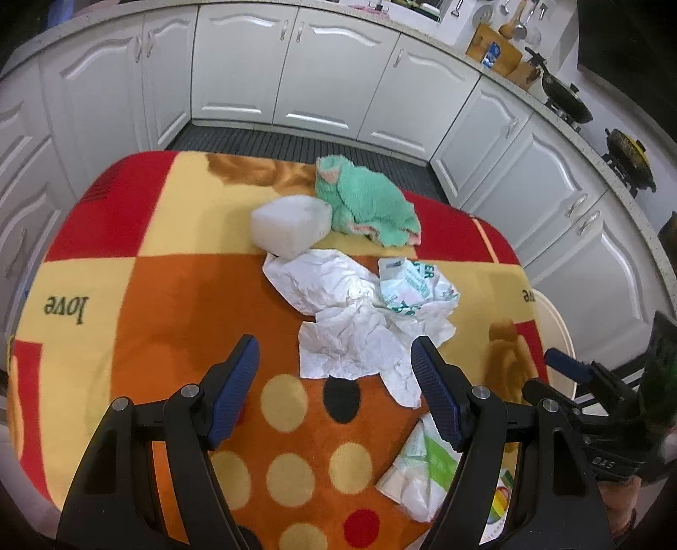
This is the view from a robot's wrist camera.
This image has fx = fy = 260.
[request] Which of the white block seen at (292, 224) or the green-and-white packet seen at (423, 470) sits with a smaller gap to the image's lower border?
[reply] The green-and-white packet
[request] If the green-and-white packet seen at (423, 470) tows the white block seen at (292, 224) behind it, which way is the pair heading in the image, left or right?
[reply] Right
[request] From the camera's perspective, is 'to the left of the crumpled printed wrapper' a wrong description of where the white block seen at (292, 224) is?
[reply] No
